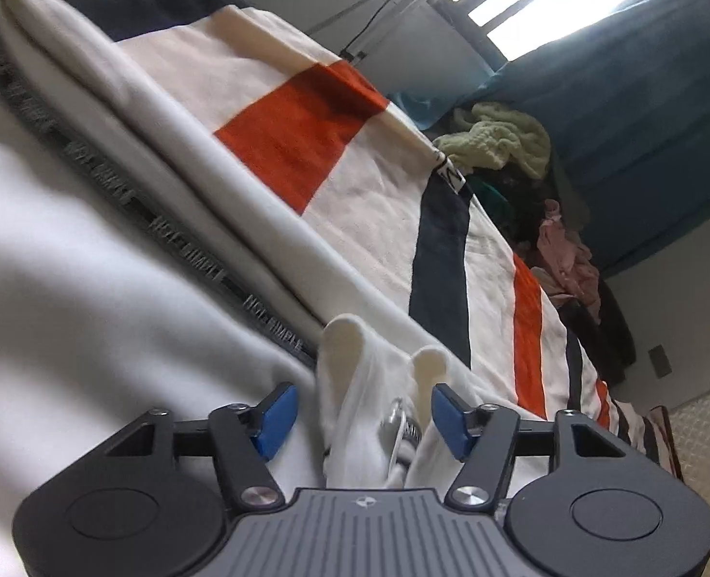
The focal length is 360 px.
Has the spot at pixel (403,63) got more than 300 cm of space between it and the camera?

No

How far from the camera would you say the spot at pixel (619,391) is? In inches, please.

55.4

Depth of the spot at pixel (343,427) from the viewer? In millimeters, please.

139

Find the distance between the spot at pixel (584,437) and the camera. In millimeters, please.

76

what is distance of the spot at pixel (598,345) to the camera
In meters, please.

1.162

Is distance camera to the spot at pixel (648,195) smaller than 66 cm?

No

